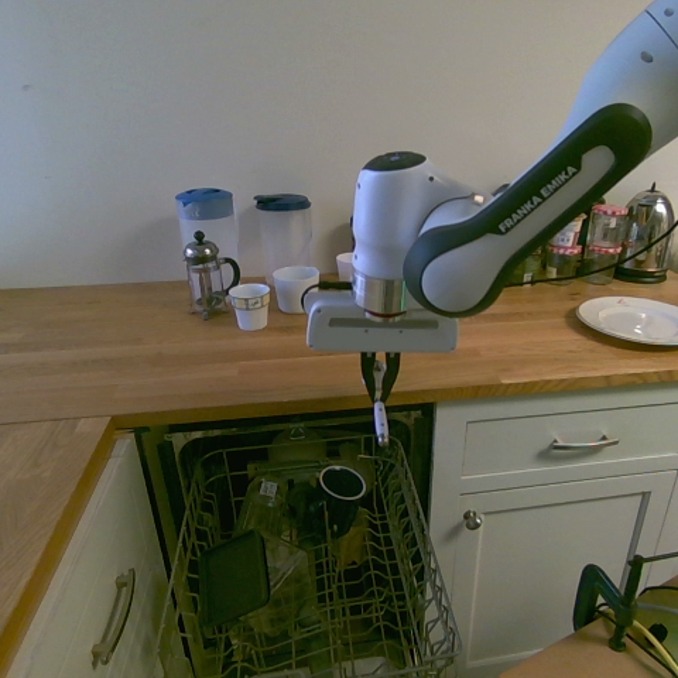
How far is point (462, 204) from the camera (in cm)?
62.3
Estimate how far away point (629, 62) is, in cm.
49.2
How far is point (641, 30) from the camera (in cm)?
49.2
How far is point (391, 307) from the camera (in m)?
0.700
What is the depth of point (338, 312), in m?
0.734
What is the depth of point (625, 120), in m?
0.486
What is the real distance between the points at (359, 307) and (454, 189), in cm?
19.1
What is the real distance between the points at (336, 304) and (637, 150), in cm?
37.9
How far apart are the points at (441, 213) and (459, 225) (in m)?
0.064
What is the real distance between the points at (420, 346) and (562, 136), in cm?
33.8
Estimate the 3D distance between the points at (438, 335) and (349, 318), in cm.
12.1
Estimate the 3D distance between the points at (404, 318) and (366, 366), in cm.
9.7
